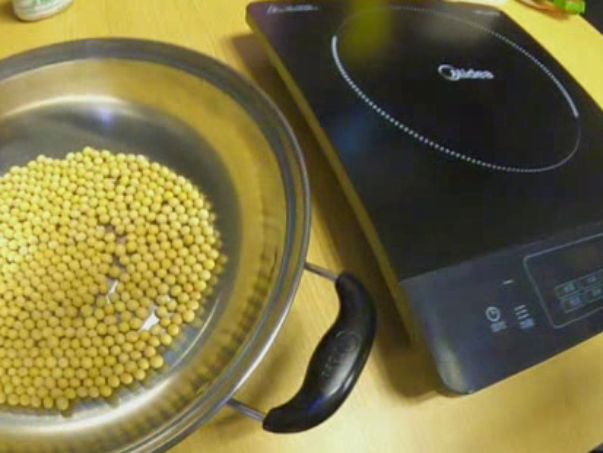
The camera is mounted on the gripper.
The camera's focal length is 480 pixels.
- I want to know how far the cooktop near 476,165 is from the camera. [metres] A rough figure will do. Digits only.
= 0.29
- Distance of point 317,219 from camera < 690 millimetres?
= yes
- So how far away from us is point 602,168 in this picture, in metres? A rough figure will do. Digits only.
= 0.32
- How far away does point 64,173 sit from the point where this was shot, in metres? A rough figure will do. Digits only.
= 0.27
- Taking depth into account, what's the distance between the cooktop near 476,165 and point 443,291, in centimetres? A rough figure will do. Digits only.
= 11
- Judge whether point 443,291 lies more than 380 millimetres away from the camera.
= no
